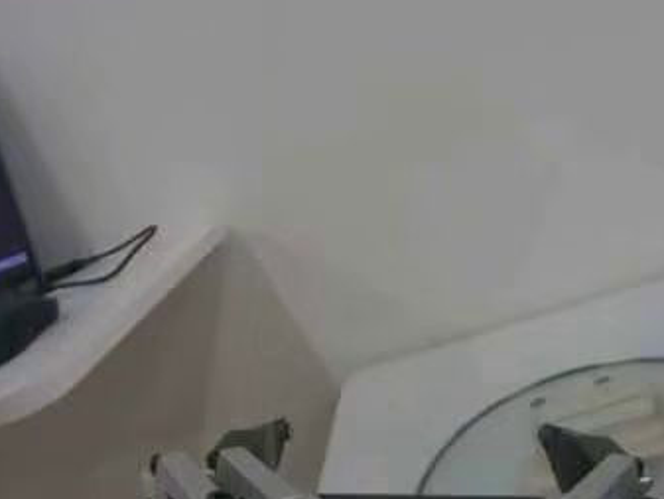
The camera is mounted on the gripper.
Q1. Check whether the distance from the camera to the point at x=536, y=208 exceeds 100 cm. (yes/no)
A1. No

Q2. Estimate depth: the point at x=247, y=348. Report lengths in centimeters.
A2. Approximately 72.5 cm

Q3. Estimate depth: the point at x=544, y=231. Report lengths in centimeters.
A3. Approximately 63.3 cm

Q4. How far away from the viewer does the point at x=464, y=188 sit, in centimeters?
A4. Approximately 63.5 cm

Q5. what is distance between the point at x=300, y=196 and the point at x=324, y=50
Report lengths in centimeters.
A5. Approximately 14.3 cm

